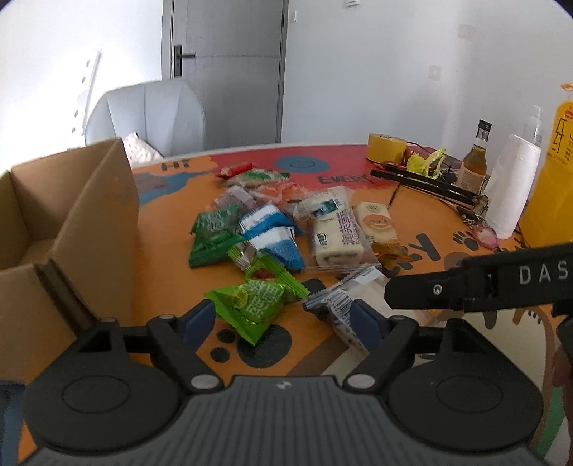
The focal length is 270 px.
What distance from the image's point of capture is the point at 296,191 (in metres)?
0.311

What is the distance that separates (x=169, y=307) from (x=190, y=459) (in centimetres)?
16.6

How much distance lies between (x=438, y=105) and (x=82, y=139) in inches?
77.31

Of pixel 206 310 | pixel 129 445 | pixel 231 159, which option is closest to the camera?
pixel 129 445

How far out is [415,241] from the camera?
0.275 m

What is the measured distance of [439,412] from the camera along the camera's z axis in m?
0.043

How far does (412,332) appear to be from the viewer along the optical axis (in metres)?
0.084

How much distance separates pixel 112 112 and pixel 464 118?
1220 millimetres

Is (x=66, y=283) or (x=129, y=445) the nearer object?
(x=129, y=445)

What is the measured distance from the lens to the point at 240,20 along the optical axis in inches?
54.22

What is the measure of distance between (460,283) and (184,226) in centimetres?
25.9

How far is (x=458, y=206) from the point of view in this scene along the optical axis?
33.9 cm

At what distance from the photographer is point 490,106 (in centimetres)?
51.8

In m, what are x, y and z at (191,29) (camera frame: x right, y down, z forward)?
(-0.617, -1.420, 1.300)

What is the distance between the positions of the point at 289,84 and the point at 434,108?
1255 mm

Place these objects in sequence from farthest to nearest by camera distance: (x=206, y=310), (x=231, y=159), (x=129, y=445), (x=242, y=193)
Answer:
(x=231, y=159) → (x=242, y=193) → (x=206, y=310) → (x=129, y=445)

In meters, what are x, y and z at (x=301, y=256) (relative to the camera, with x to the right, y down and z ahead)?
(0.015, 0.013, 0.223)

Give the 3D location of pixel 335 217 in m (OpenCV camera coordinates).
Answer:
(0.049, -0.022, 0.247)

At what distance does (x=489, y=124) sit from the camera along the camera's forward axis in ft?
1.059

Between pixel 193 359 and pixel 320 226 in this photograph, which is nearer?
pixel 193 359

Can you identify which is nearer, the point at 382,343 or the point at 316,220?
the point at 382,343

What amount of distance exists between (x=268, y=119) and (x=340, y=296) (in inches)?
78.30

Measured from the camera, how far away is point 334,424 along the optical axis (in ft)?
0.147
